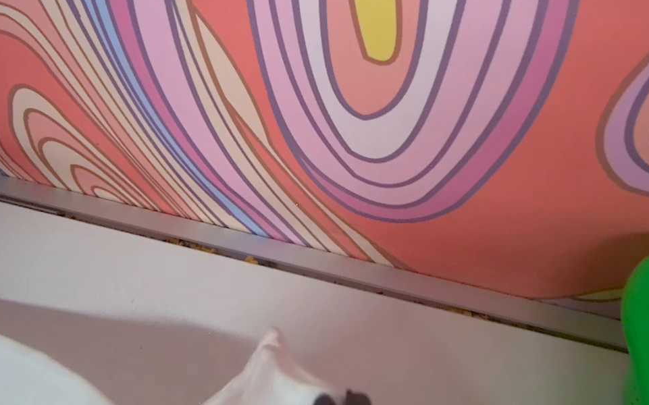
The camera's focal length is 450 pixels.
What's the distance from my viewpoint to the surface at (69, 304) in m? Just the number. 0.376
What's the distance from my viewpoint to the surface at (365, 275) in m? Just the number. 0.398
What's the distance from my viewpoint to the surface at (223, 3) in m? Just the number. 0.279
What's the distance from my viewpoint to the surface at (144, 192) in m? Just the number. 0.442
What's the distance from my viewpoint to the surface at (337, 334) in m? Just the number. 0.354
